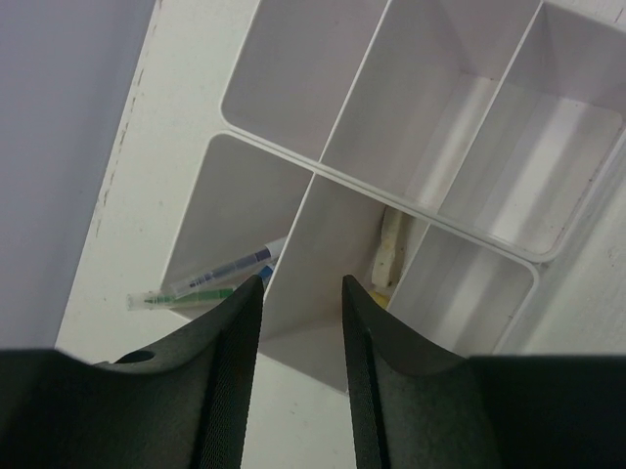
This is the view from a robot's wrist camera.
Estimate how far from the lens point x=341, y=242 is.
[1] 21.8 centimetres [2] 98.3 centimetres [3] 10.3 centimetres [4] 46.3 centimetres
1
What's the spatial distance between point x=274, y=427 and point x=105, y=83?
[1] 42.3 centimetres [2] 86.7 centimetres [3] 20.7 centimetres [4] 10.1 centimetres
1
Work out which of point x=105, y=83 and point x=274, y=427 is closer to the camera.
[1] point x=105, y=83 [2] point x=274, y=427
2
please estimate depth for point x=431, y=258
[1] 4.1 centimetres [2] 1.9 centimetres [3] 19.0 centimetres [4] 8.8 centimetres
3
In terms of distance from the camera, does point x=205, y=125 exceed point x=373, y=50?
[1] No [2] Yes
2
